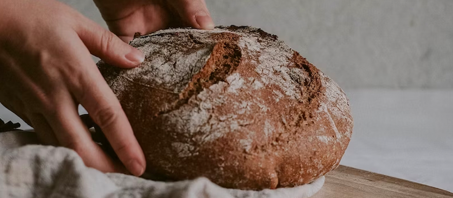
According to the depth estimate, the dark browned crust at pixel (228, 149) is 0.691 m from the camera.
